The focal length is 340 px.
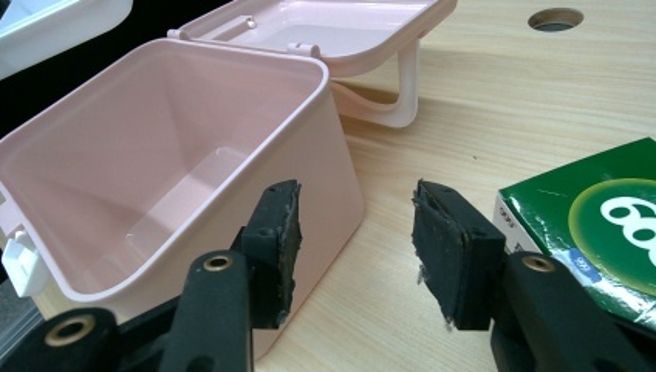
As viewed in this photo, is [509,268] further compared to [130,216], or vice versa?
[130,216]

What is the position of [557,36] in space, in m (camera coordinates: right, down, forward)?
(0.234, -0.152, 0.337)

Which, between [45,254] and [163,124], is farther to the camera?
[163,124]

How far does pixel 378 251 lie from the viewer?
243 millimetres

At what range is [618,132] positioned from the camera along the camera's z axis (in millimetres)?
250

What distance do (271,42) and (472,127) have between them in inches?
7.98

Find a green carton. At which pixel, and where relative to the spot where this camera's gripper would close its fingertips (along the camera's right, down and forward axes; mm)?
(596, 225), offset (102, 8, 25)

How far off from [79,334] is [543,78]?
36.9 cm

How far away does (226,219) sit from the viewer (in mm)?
146

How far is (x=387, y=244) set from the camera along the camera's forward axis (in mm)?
245

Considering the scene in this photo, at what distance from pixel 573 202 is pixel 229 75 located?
23.1cm

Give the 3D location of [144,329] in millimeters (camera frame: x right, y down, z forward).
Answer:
(-35, 28, 65)

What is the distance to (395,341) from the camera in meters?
0.202

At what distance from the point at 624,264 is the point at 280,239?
0.438 ft

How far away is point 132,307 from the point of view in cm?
12.7

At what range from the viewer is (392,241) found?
246 millimetres

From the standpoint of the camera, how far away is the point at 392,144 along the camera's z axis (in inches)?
12.07

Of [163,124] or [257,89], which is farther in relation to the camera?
[163,124]
